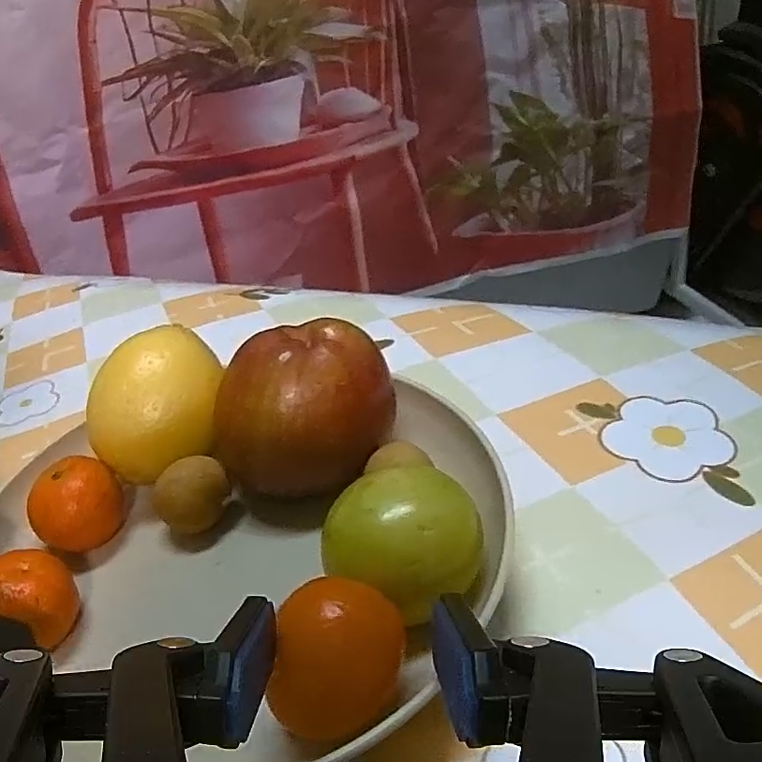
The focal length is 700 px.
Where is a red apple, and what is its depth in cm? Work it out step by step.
Pixel: (305, 403)
Endpoints: (216, 408), (395, 408)
Size in the image = 395 - 216 = 179 px
Real size ≈ 6.4 cm
Depth = focal length · real size / size in the image = 700 · 6.4 / 179 = 25.0 cm
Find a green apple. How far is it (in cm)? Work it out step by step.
Pixel: (404, 530)
Endpoints: (340, 494), (475, 580)
Size in the image = √((475 - 340)² + (580 - 494)²) = 160 px
Real size ≈ 4.6 cm
Depth = focal length · real size / size in the image = 700 · 4.6 / 160 = 20.1 cm
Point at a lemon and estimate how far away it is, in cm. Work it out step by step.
Pixel: (149, 411)
Endpoints: (140, 483), (163, 327)
Size in the image = √((163 - 140)² + (483 - 327)²) = 158 px
Real size ≈ 6.2 cm
Depth = focal length · real size / size in the image = 700 · 6.2 / 158 = 27.5 cm
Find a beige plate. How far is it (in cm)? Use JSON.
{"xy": [143, 589], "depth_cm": 23.6}
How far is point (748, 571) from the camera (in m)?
0.204
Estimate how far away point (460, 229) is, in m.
0.982
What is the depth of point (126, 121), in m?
0.755
